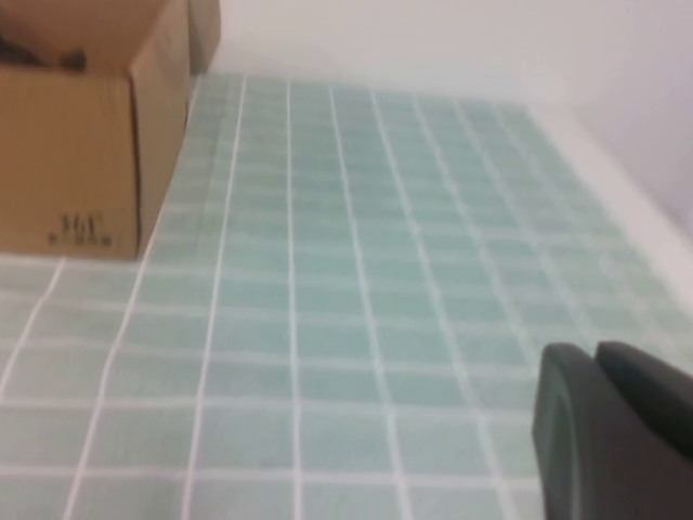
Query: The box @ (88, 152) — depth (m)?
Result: 0.329
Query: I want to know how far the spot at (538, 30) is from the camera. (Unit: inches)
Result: 24.3
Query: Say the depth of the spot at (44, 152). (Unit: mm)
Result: 325
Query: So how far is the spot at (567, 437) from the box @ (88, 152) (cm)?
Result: 29.7
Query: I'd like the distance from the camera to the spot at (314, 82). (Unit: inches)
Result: 25.1
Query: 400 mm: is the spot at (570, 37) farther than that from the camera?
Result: yes
